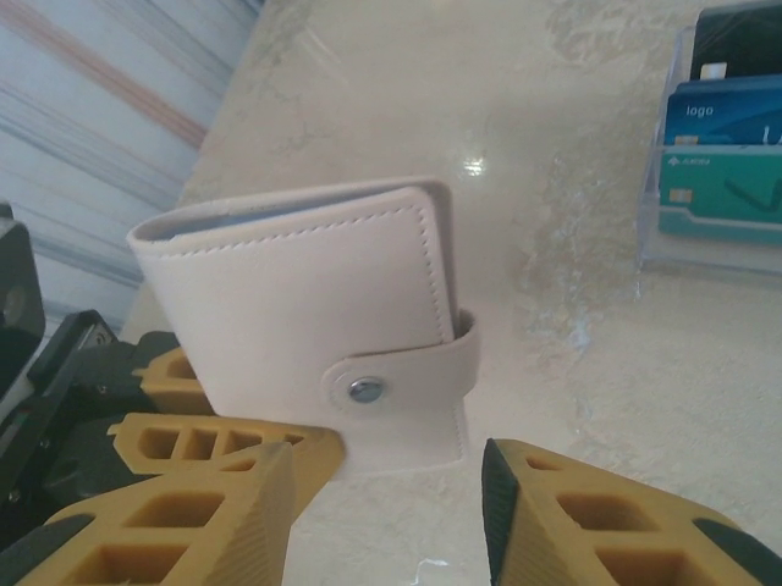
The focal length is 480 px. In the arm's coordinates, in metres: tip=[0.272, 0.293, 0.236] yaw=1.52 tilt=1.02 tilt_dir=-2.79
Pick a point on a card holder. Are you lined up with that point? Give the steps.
Card holder: at (299, 305)
Going straight down, the gripper lands at: (609, 493)
Error right in the picture ≈ -0.023 m
Error up in the picture ≈ 0.037 m
Picture right, in the arm's axes = (cos(yaw), sin(yaw)) = (cos(1.52), sin(1.52)) = (0.051, 0.999)
Picture up, in the arm's axes = (-sin(yaw), cos(yaw)) = (-0.999, 0.051)
Move = error right × picture right + error up × picture up = -0.023 × (0.051, 0.999) + 0.037 × (-0.999, 0.051) = (-0.038, -0.021) m
New position = tip + move = (0.272, 0.293) + (-0.038, -0.021) = (0.234, 0.272) m
Length of the move = √((-0.038)² + (-0.021)²) = 0.043 m
Lined up (within 0.02 m)? 0.043 ≥ 0.02, so no
